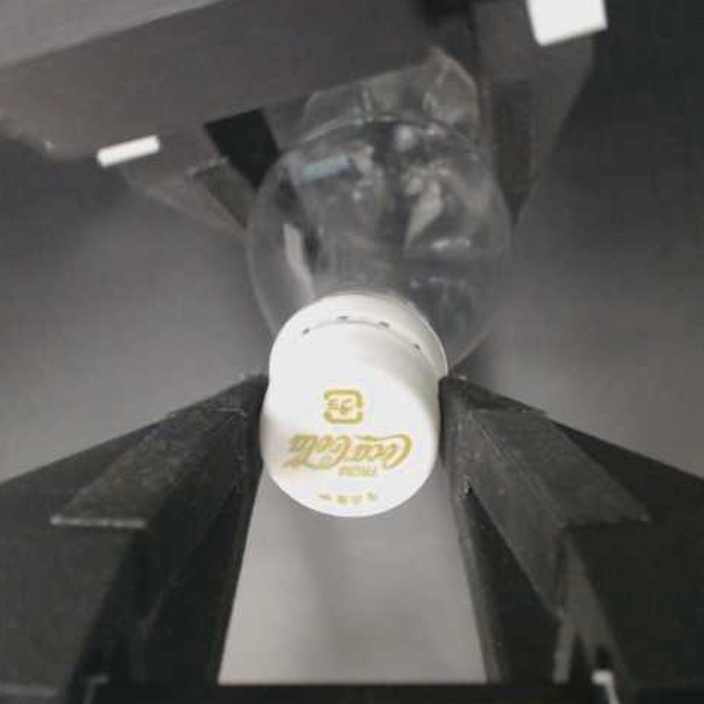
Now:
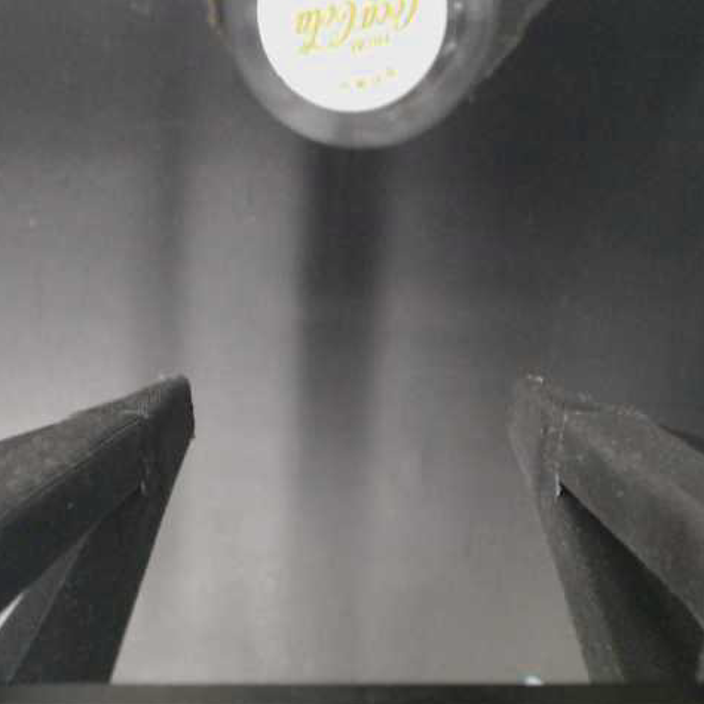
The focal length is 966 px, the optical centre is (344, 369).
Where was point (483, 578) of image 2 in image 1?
hidden
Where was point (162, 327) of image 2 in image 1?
hidden
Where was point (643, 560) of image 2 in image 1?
on the gripper
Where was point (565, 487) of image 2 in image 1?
on the gripper
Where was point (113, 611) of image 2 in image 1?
on the gripper
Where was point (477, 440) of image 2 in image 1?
hidden
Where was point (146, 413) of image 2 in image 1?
on the gripper
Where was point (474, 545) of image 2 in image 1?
hidden
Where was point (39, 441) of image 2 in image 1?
on the gripper
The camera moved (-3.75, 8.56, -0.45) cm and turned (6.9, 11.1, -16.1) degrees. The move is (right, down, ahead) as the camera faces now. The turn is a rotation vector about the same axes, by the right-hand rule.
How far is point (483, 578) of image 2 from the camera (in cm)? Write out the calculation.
Match in image 1: hidden, so can't triangulate
Depth by eye ≈ 42.1 cm
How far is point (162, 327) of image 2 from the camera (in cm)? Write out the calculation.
Match in image 1: hidden, so can't triangulate
Depth by eye ≈ 38.6 cm
